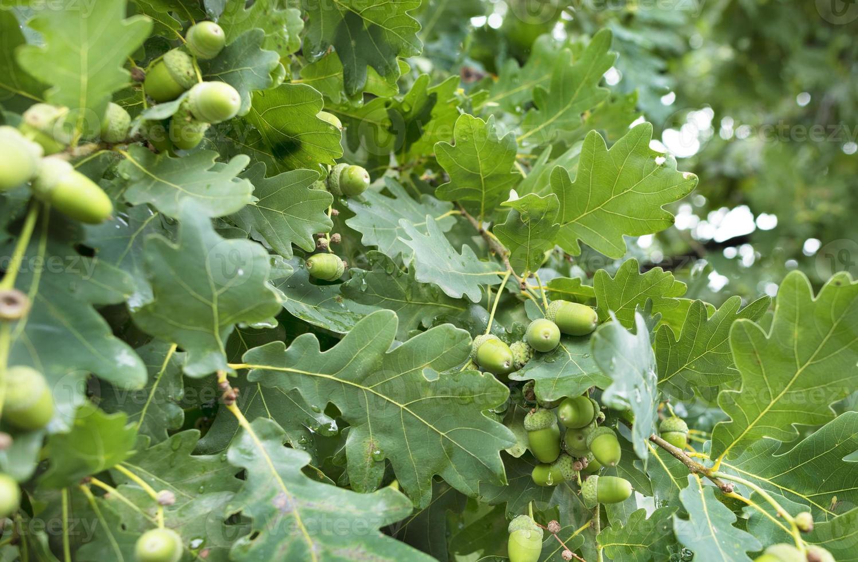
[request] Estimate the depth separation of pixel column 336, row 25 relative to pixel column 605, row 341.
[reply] 115 mm
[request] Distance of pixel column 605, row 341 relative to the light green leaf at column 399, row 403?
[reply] 93 mm
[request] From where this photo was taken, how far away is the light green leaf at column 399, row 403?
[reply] 344 mm
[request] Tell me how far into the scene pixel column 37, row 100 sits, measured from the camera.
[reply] 294 mm
